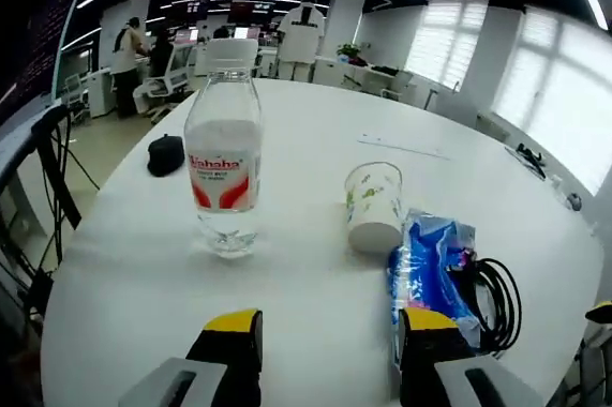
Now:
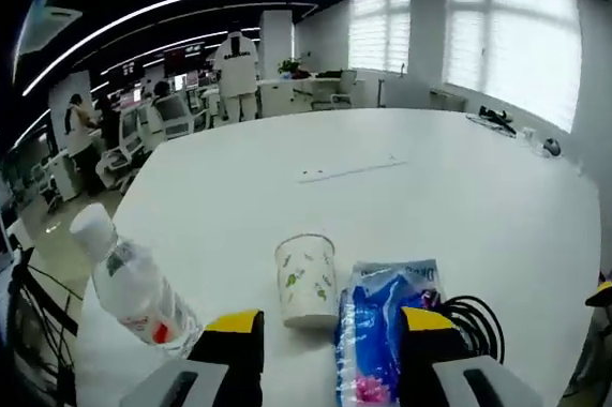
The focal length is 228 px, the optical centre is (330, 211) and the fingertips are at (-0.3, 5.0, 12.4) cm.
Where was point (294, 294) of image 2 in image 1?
[372, 204]
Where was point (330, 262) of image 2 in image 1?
[401, 192]
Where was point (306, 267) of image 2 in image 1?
[384, 185]
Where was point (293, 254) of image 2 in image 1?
[372, 174]
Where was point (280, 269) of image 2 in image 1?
[355, 186]
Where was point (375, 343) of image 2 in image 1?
[427, 275]
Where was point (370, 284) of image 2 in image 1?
[425, 225]
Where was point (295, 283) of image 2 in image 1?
[373, 195]
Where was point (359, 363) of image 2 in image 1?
[412, 289]
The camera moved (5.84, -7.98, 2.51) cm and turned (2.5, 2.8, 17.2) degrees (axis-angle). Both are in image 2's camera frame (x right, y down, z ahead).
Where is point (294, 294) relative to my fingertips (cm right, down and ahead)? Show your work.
Same point in image 1: (372, 204)
Lens distortion: small
Without the rotation = (372, 204) rotated by (-2.5, -2.8, -17.2) degrees = (358, 203)
Disparity in y = 203 - 294 = -91 px
Pixels from centre = 203 - 211 = -8 px
Depth = (focal length * move down - pixels from centre * move ahead) / disparity = (228 * (-7.98) - (-8) * 2.51) / (-91) = (-1819.44 - (-20.08)) / (-91) = -1799.36 / (-91) = 19.8 cm
Right of the camera ≈ -3.3 cm
Down from the camera ≈ 7.7 cm
From the fingertips = (right, down, depth) - fingertips = (-3.3, 7.7, 19.8) - (-0.3, 5.0, 12.4) = (-3.0, 2.7, 7.4) cm
Between the fingers? no
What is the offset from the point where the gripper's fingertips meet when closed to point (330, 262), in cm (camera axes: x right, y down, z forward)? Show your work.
Same point in image 1: (401, 192)
Lens distortion: small
Without the rotation = (401, 192) rotated by (-2.5, -2.8, -17.2) degrees = (382, 184)
Disparity in y = 184 - 262 = -78 px
Pixels from centre = 184 - 211 = -27 px
Depth = (focal length * move down - pixels from centre * move ahead) / disparity = (228 * (-7.98) - (-27) * 2.51) / (-78) = (-1819.44 - (-67.77)) / (-78) = -1751.67 / (-78) = 22.5 cm
Right of the camera ≈ 0.0 cm
Down from the camera ≈ 5.2 cm
From the fingertips = (right, down, depth) - fingertips = (0.0, 5.2, 22.5) - (-0.3, 5.0, 12.4) = (0.3, 0.2, 10.1) cm
Between the fingers? no
